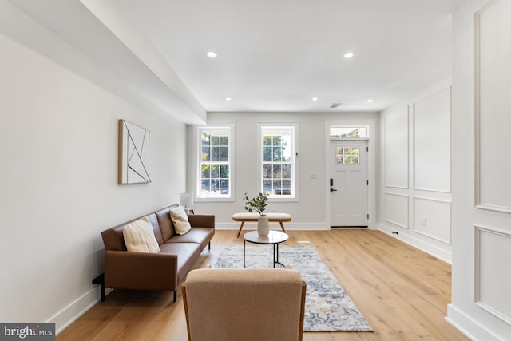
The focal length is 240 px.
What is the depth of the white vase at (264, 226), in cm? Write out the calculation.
Edges: (264, 214), (264, 237)
Real span ≈ 29.9 cm
Apparent span = 237 − 214 = 23 px
Depth = focal length × real span ÷ apparent span = 240 × 29.9 ÷ 23 = 312.0 cm
